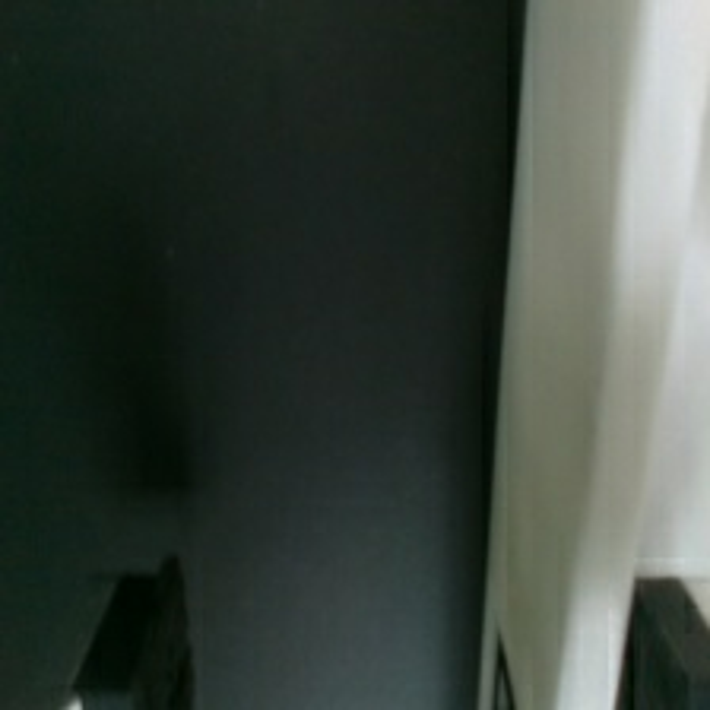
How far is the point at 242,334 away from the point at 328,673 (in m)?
0.043

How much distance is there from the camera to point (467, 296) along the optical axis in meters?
0.083

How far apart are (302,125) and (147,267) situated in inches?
1.14

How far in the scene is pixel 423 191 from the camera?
0.079m

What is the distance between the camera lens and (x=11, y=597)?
9.6cm

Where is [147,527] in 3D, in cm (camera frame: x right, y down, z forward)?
(-3.9, 1.9, 9.3)

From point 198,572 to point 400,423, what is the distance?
1.65 inches

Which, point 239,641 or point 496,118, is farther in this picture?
point 239,641

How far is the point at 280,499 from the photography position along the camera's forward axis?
9.2 centimetres

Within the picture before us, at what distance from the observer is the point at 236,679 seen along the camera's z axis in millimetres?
101

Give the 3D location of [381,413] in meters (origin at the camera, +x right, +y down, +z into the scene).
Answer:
(0.004, 0.006, 0.088)

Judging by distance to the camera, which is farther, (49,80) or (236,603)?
(236,603)

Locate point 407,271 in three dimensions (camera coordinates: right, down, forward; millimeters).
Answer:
(8, -7, 82)

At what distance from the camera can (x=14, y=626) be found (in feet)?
0.320

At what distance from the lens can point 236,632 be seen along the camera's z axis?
0.322 feet

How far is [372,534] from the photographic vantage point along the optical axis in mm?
93

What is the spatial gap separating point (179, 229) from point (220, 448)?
2.3 cm

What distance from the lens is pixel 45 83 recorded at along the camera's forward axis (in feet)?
0.248

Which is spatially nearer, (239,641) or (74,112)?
(74,112)
